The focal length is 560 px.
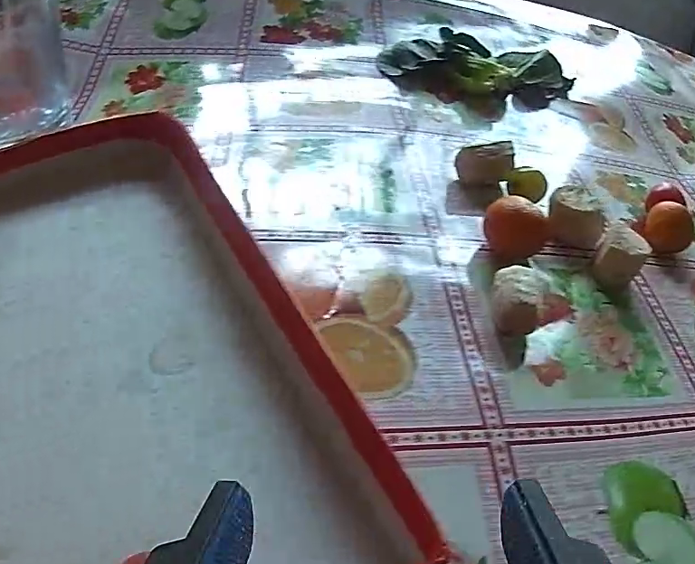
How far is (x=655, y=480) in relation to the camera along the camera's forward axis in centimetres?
20.0

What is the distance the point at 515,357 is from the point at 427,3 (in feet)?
1.477

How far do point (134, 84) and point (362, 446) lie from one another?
368 mm

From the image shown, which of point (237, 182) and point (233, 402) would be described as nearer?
point (233, 402)

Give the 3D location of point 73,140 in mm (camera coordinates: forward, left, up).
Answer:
(304, 166, 90)

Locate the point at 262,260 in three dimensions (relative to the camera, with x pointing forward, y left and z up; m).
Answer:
(0.231, 0.035, 0.009)

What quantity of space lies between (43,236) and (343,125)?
21.6cm

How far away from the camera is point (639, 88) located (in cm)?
51.8

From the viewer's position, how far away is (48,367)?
8.29 inches

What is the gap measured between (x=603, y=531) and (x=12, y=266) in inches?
11.81

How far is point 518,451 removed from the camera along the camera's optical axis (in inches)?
8.15

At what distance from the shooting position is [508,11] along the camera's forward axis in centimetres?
57.4

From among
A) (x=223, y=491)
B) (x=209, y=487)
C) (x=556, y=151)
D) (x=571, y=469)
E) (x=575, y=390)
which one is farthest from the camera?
(x=556, y=151)

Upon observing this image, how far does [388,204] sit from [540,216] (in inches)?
3.48

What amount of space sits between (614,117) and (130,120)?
415 millimetres

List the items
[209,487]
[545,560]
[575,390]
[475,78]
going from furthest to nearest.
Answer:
[475,78] → [575,390] → [209,487] → [545,560]

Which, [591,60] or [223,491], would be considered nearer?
[223,491]

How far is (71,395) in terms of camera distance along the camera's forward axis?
7.93 inches

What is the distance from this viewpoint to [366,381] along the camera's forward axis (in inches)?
8.91

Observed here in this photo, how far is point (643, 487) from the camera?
0.648 feet

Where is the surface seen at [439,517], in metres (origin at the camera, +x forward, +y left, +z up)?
(0.183, -0.032, -0.083)

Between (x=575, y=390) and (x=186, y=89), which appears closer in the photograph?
(x=575, y=390)

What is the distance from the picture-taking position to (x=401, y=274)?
0.278 meters
